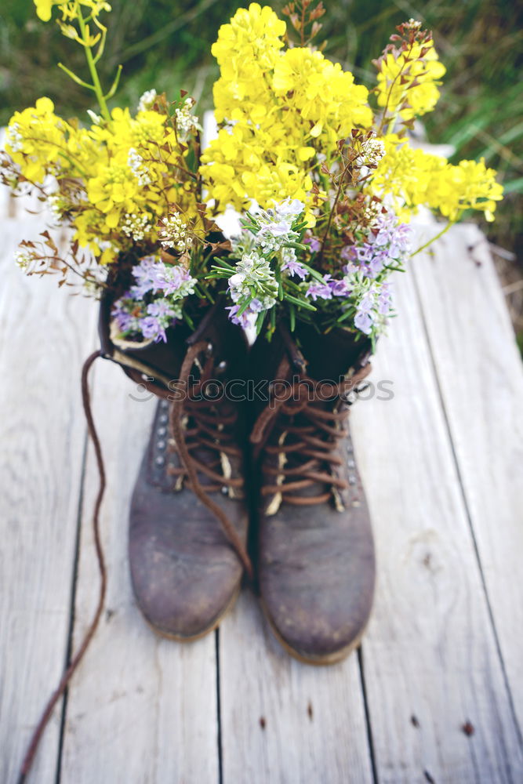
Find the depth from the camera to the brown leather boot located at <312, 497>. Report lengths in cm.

roughly 59.1 cm

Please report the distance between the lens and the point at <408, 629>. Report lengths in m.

roughly 0.604 m

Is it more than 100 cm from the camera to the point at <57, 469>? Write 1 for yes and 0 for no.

0

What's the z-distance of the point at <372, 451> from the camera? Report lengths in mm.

roughly 676 mm

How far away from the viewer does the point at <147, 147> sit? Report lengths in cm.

roughly 40.9 cm

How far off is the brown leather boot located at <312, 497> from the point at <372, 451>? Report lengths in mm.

roughly 111 mm

